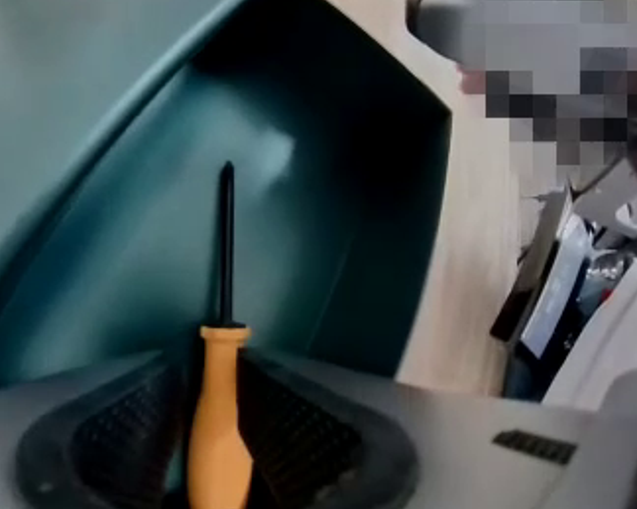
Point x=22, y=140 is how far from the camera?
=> 4.1 cm.
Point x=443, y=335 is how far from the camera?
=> 21.4 cm.
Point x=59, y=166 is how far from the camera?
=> 4.7 cm.
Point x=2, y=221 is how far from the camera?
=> 3.9 cm.
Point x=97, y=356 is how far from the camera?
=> 9.6 cm.
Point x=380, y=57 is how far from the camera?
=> 13.3 cm.
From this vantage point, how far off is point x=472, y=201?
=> 25.6 cm.
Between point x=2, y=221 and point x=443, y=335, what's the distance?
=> 24.0 cm.
